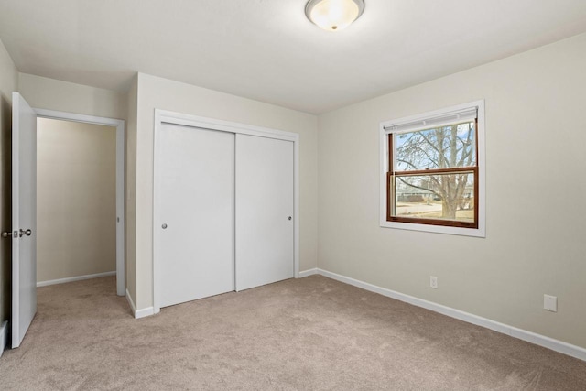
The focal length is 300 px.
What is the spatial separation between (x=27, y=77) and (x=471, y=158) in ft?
14.6

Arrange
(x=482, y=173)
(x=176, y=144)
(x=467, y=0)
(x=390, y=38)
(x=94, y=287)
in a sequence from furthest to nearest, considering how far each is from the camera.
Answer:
(x=94, y=287) > (x=176, y=144) > (x=482, y=173) > (x=390, y=38) > (x=467, y=0)

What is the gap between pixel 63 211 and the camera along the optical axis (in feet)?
13.4

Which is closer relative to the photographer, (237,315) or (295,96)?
(237,315)

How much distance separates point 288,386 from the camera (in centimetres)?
188

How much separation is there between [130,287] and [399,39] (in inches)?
137

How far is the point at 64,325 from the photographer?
2.71 m

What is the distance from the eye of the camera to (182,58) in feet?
8.57

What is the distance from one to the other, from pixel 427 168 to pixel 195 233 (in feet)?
8.78

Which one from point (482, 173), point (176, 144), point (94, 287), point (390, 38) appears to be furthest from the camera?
point (94, 287)

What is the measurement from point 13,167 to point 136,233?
1.07 meters

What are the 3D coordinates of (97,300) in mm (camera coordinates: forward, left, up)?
(3352, 2193, -1181)

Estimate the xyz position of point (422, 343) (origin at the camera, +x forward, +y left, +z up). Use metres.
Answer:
(2.41, -1.04, -1.20)

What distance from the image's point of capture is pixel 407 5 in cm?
189

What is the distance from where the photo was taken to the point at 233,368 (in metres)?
2.07

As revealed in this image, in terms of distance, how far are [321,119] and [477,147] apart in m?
2.20

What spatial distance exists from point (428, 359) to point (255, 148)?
2.87 meters

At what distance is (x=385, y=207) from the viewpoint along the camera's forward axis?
11.6ft

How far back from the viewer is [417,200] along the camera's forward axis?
3354 mm

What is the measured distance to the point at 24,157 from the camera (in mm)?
2438

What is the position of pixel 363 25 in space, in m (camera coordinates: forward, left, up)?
(2.10, -0.49, 1.20)

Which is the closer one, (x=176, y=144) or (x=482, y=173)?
(x=482, y=173)
